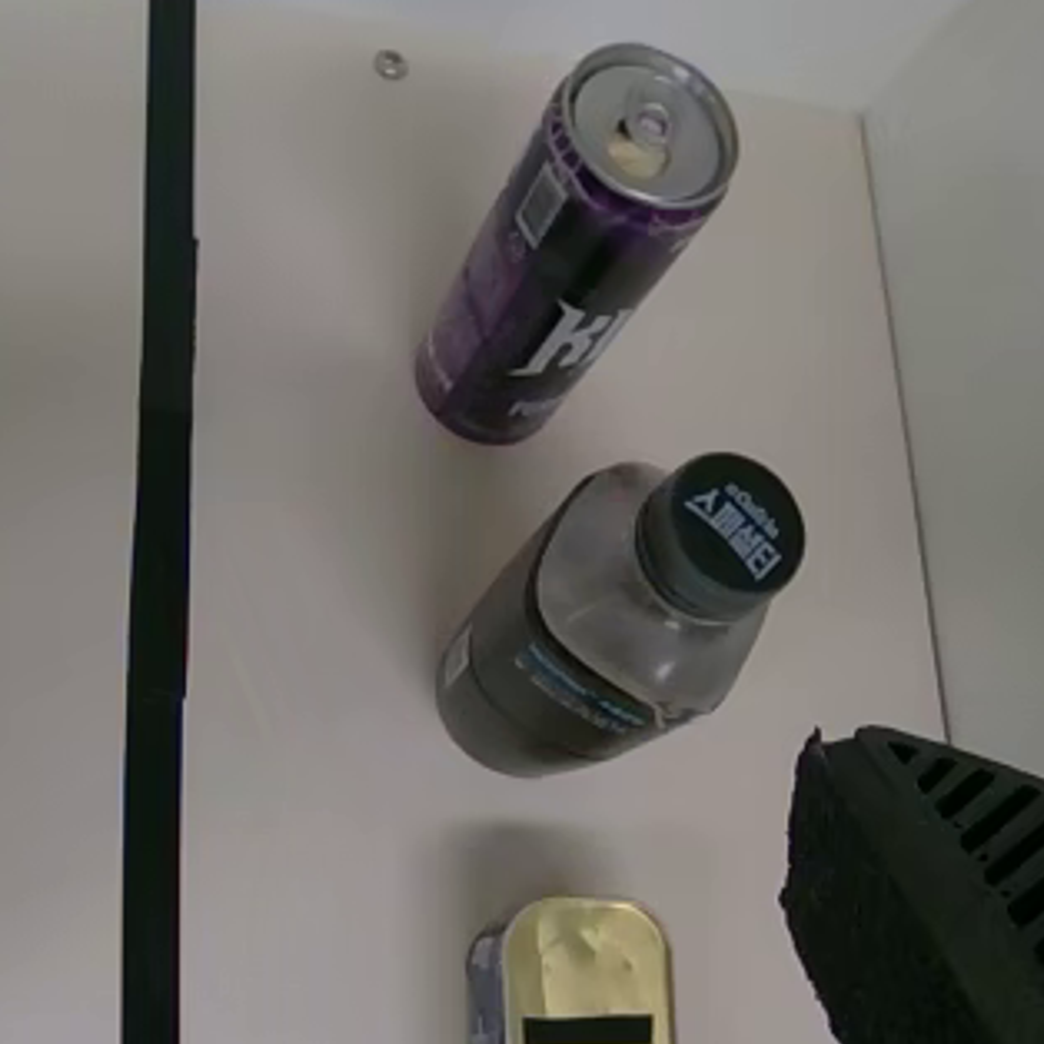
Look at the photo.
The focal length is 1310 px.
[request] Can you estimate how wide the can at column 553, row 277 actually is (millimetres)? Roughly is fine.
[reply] Approx. 54 mm
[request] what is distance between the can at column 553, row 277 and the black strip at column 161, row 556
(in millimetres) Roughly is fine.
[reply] Approx. 162 mm
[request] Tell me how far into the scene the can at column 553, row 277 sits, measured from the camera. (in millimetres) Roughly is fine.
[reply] Approx. 398 mm
